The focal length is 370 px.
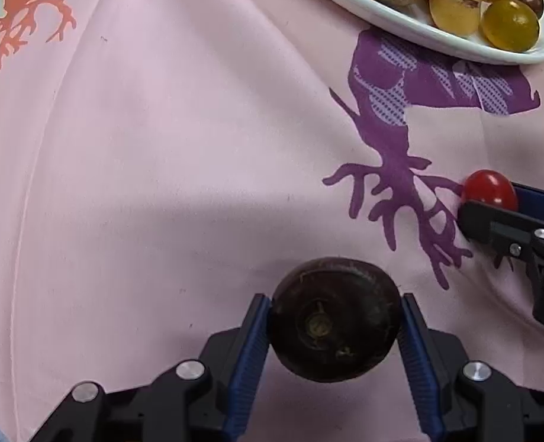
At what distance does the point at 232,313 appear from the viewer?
14.8 cm

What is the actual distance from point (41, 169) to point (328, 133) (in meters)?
0.147

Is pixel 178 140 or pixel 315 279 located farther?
pixel 178 140

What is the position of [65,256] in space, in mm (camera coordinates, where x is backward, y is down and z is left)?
(-148, 17, 96)

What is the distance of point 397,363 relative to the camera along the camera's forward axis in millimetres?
145

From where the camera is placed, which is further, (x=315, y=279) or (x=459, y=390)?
(x=315, y=279)

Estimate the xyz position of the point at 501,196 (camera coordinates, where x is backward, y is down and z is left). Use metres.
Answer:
(-0.144, -0.011, -0.106)

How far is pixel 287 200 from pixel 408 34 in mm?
116

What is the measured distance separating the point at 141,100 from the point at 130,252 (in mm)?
77

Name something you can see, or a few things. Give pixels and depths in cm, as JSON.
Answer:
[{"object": "dark brown round fruit", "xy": [335, 328], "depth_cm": 10.4}]

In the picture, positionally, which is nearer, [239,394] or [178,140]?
[239,394]

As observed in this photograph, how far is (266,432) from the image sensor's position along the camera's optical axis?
134 millimetres

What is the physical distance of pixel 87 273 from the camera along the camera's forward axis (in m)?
0.147

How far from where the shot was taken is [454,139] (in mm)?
177

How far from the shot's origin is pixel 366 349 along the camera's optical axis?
103 millimetres

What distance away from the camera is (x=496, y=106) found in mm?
186

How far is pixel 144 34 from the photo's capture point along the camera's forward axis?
0.184 metres

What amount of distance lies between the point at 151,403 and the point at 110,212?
106mm
